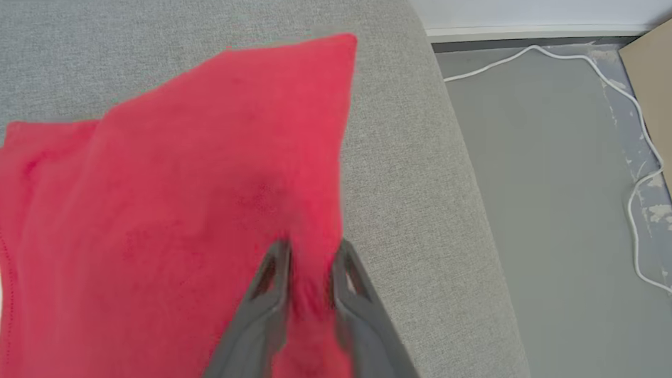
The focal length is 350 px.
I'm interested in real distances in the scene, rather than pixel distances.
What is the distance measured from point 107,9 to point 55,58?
0.170 ft

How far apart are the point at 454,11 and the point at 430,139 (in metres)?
0.393

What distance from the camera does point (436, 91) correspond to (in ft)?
1.040

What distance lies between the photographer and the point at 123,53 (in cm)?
23.7

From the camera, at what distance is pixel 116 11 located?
24.6cm

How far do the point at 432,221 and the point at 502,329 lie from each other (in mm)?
96

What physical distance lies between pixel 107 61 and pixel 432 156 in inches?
9.90

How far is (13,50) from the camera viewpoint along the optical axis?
0.714ft

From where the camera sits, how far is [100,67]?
230 mm

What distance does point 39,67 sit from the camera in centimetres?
21.8

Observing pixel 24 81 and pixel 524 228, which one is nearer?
pixel 24 81

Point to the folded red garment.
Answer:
(152,241)

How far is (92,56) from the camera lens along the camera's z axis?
0.756ft

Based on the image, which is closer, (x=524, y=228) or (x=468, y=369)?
(x=468, y=369)

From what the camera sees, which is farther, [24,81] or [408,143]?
[408,143]

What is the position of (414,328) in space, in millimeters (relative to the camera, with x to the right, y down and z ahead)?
(57, 102, 252)

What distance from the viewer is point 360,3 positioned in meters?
0.316

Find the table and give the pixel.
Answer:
[429,170]

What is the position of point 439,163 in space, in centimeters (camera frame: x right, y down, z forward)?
(8.7, -2.1, 29.9)
